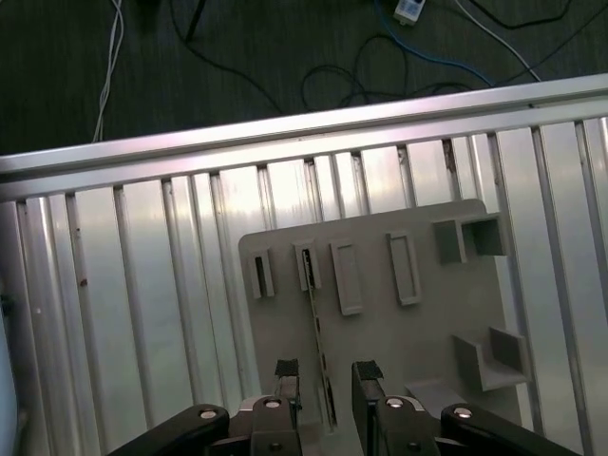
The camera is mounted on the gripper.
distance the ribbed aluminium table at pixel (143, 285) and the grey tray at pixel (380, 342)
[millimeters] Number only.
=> 198
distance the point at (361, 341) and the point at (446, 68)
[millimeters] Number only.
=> 1138
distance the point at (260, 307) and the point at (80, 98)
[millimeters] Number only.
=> 1153
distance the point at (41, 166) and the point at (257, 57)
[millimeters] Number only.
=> 982
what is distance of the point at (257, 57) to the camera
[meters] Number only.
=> 1.152
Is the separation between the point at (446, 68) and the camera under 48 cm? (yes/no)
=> no
